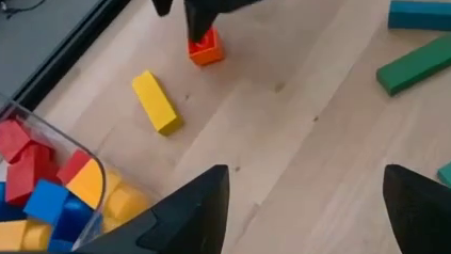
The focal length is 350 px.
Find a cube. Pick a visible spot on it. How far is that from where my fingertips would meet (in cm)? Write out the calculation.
Where the fingertips would meet: pixel (303, 183), depth ≈ 11.0 cm
Cube: pixel (207, 48), depth ≈ 36.1 cm
Forward = object depth − fingertip depth = 36.1 − 11.0 = 25.1 cm
Right of the fingertips ≈ -7.7 cm
Down from the fingertips ≈ -9.7 cm
Total distance = √(forward² + right² + down²) = √(25.1² + (-7.7)² + (-9.7)²) = 28.0 cm
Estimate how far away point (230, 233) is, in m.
0.295
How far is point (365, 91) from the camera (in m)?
0.318
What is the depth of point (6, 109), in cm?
39.7
